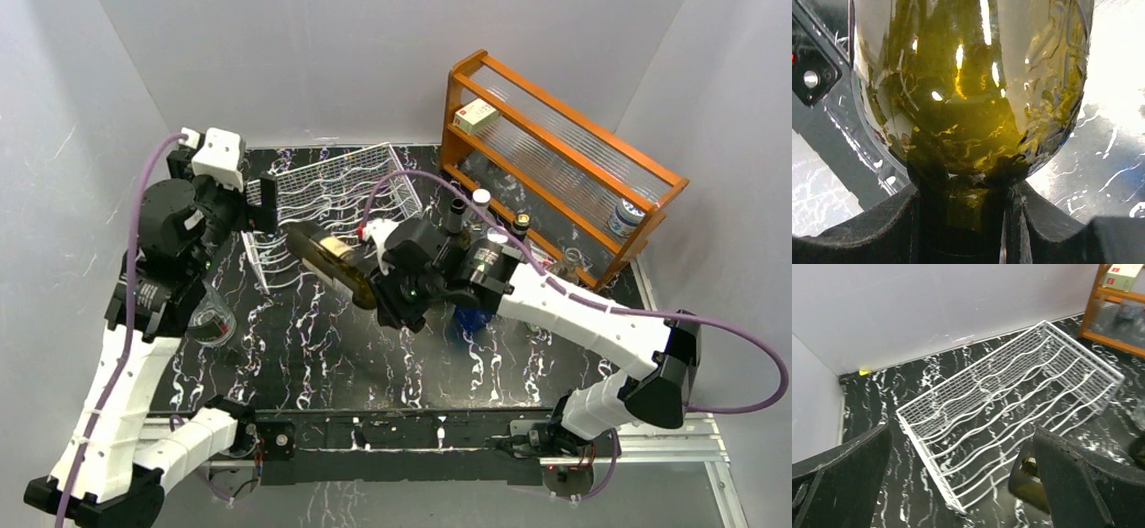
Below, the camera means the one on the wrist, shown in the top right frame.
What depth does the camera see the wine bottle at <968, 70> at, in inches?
3.2 in
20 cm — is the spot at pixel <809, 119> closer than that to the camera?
no
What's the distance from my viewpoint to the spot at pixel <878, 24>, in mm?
86 mm
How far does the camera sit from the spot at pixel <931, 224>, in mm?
108 mm
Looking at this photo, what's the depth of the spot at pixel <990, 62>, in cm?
8.0 cm
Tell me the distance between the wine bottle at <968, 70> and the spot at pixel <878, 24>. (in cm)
2.8 cm
